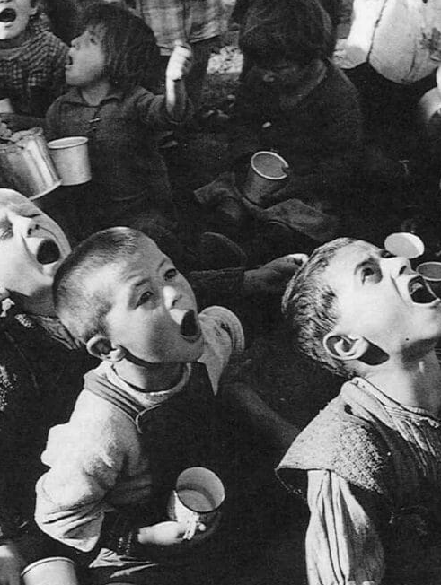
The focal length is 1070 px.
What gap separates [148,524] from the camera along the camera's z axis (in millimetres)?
1793

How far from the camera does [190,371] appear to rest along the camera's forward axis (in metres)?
1.87

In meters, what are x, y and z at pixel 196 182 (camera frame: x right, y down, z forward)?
(-0.06, -0.26, 2.53)

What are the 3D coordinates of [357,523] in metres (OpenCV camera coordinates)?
(0.21, 0.35, 1.64)

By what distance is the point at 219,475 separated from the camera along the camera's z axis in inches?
75.7

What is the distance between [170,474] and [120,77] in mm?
947

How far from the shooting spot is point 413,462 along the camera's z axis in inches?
67.3

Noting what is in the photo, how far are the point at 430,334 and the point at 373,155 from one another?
0.90 meters

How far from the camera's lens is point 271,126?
247 centimetres

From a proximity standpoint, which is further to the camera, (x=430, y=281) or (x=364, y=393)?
(x=430, y=281)

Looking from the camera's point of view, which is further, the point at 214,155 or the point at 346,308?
the point at 214,155

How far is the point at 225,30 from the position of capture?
2749 mm

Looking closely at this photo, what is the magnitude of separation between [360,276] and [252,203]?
2.36ft

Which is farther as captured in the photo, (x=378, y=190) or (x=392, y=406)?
(x=378, y=190)

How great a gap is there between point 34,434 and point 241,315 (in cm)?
56

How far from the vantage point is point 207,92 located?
2771mm

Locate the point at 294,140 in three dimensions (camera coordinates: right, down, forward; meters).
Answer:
(0.17, -0.35, 2.45)

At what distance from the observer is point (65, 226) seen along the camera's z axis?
225 centimetres

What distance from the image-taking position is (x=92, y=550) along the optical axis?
178 centimetres

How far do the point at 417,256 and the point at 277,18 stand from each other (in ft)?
2.09

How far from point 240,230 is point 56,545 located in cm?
89
